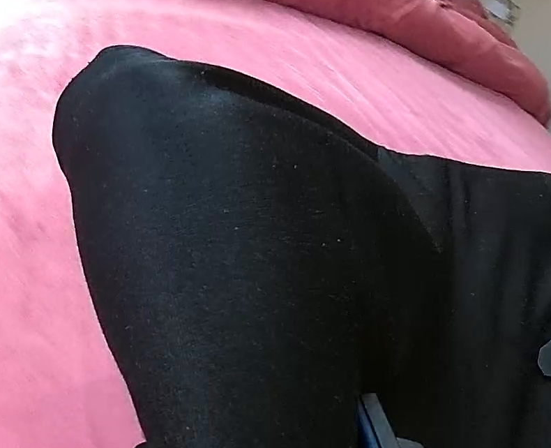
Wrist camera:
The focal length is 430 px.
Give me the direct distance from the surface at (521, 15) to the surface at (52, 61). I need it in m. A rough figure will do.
Straight line: 2.55 metres.

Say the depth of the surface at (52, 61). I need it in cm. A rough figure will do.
Close to 42 centimetres.

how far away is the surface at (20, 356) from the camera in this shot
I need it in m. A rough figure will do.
It's roughly 0.20 metres from the lens.

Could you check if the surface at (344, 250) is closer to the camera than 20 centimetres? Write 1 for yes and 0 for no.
1

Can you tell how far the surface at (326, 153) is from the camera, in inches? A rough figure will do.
The surface at (326, 153) sits about 5 inches away.

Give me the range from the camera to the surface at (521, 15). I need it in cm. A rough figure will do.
Depth: 201 centimetres.

